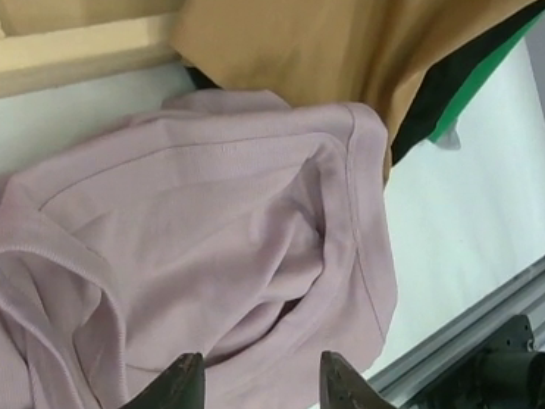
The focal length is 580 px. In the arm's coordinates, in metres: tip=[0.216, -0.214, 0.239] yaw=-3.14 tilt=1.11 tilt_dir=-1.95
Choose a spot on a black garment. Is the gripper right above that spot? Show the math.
Black garment: at (456, 72)
Where the gripper would land: (49, 357)
Error right in the image ≈ 0.302 m
Error up in the image ≈ 0.228 m
Image right, in the arm's axes = (cos(yaw), sin(yaw)) = (cos(-3.14), sin(-3.14)) = (-1.000, -0.002)
Image up, in the arm's axes = (-sin(yaw), cos(yaw)) = (0.002, -1.000)
Move = error right × image right + error up × image up = 0.302 × (-1.000, -0.002) + 0.228 × (0.002, -1.000) = (-0.302, -0.229) m
New position = tip + move = (0.216, -0.214) + (-0.302, -0.229) = (-0.086, -0.443) m
Length of the move = √((-0.302)² + (-0.229)²) = 0.379 m
Lined up (within 0.02 m)? 0.379 ≥ 0.02, so no
